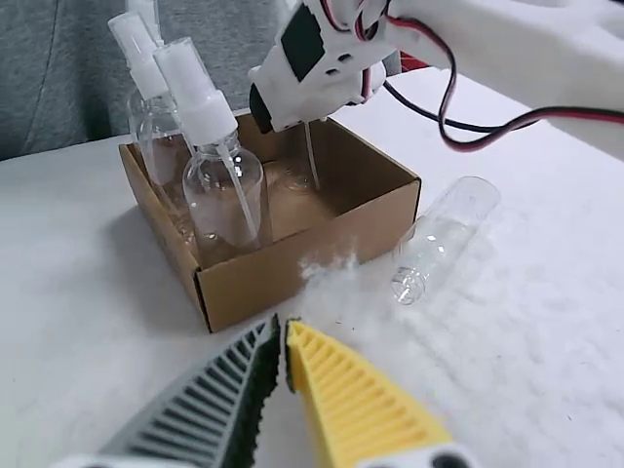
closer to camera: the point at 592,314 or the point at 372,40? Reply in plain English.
From the camera's viewpoint, the closer of the point at 592,314 and the point at 372,40 is the point at 372,40.
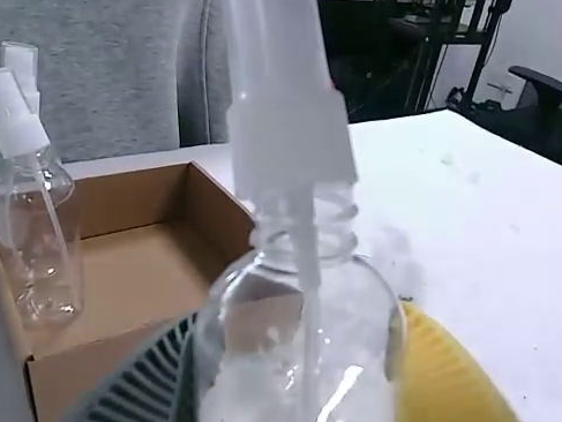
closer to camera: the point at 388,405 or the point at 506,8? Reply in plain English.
From the camera's viewpoint, the closer of the point at 388,405 and the point at 506,8 is the point at 388,405.
